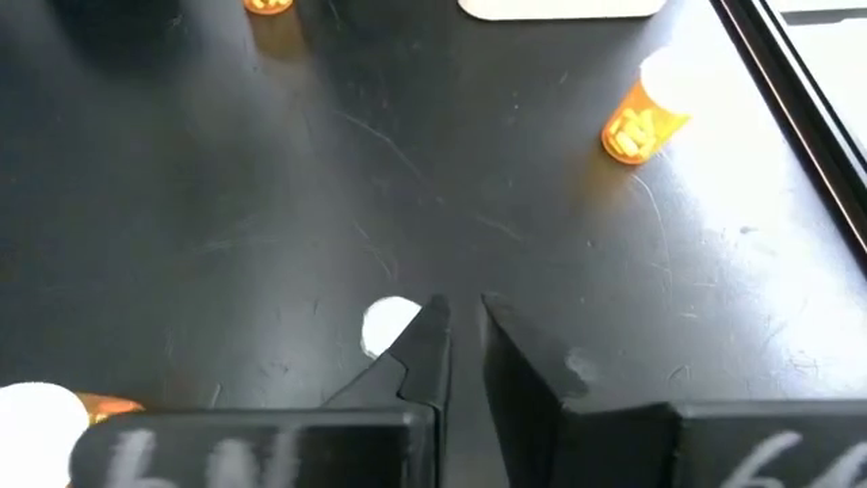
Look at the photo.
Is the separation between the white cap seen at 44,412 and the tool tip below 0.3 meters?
yes

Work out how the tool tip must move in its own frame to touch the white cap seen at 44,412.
left: 0.152 meters, down: 0.059 meters and forward: 0.032 meters

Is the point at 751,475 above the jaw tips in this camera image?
no

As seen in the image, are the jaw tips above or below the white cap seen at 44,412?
above

